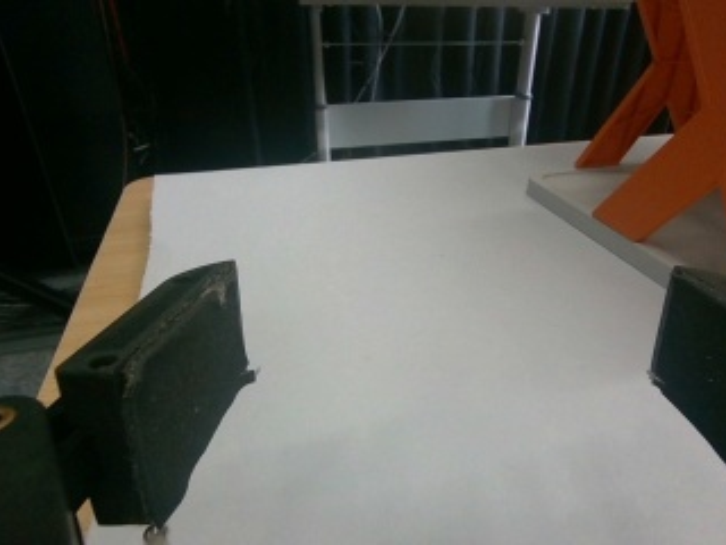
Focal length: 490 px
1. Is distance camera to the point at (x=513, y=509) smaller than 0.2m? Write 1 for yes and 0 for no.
1
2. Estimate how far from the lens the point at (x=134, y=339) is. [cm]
approx. 7.2cm
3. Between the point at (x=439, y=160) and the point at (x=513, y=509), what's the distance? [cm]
approx. 33.2cm
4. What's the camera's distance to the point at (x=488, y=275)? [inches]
approx. 10.0in
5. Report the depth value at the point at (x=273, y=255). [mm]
approx. 283mm
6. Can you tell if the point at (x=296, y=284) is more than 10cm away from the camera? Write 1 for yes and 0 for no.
1
